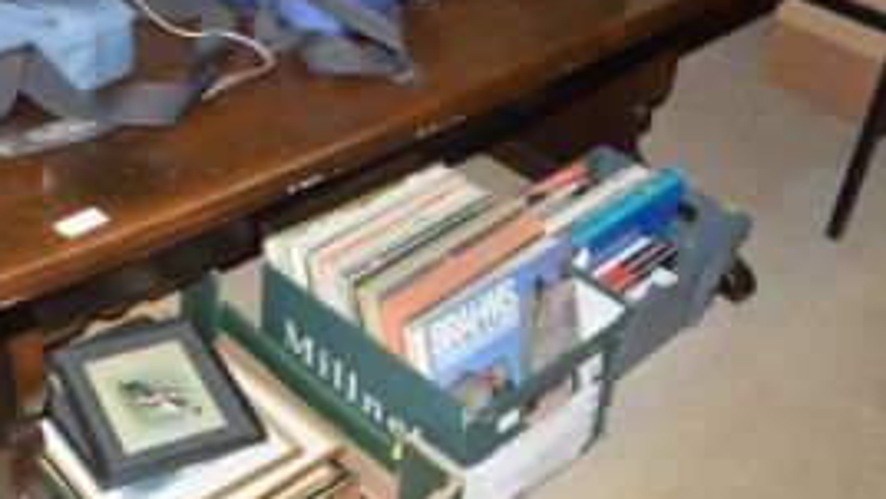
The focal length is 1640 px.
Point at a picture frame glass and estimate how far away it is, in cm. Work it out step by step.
Position in the image: (153, 398)
Edges: (54, 371), (262, 427)
Apparent size = sqrt((262 - 54)^2 + (427 - 371)^2) = 215 px
True size: about 20.8 cm
Distance from the camera = focal length * true size / apparent size = 1640 * 20.8 / 215 = 158.7 cm
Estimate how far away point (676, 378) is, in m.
1.97
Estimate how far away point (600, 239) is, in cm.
187.3
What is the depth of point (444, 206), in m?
1.76
